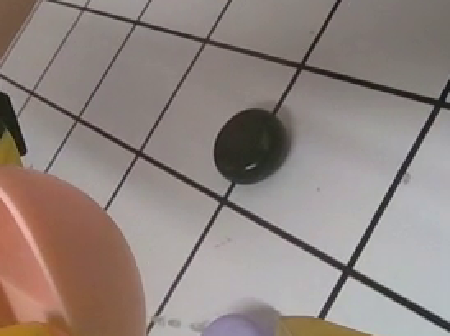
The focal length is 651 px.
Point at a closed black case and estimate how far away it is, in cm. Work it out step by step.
Pixel: (250, 145)
Opposite edges: (222, 175), (279, 118)
Span in pixels = √((279 − 222)² + (175 − 118)²) = 81 px
True span ≈ 4.9 cm
Depth = focal length × true span / span in pixels = 651 × 4.9 / 81 = 39.4 cm
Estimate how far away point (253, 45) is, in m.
0.459
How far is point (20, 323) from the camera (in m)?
0.088
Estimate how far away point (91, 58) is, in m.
0.603
